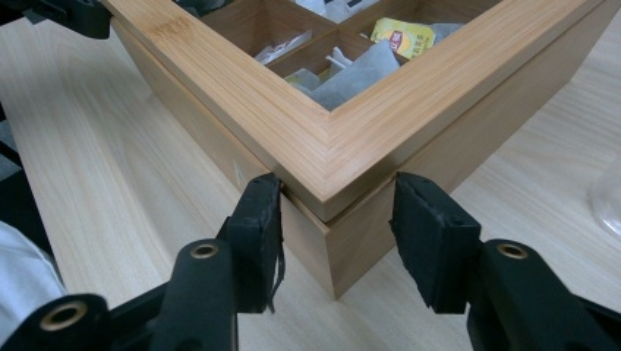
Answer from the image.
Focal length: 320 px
How much more remote from the camera is the point at (93, 141) than the point at (325, 24) (cm)? Just the number.

7.8

How much more remote from the camera is the point at (205, 129) than the point at (443, 302) (cm)? Just the number.

8.5

How much more remote from the camera is the point at (300, 31) than the point at (484, 56) (cm)? Just the number.

7.3

What distance separates the point at (484, 56) from the point at (300, 31) (cm)? Just the number.

10.7

